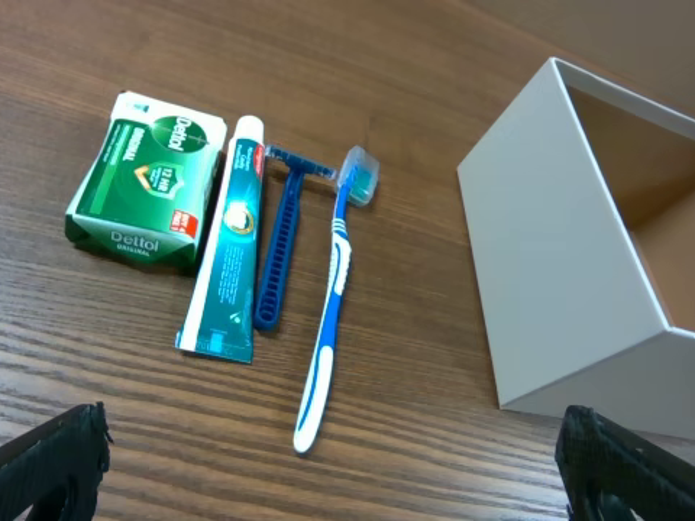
Q1. left or right of the jaws: the Dettol soap box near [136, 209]
A1. Left

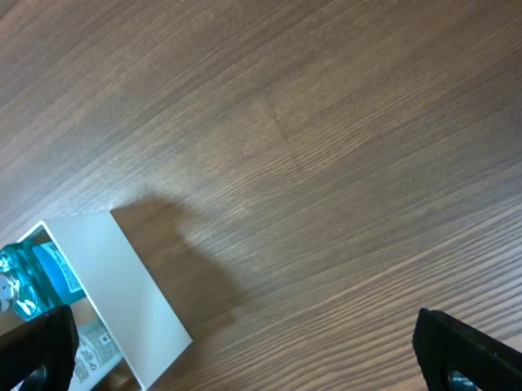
Q2. left or right of the jaws: the translucent teal bottle
A2. Left

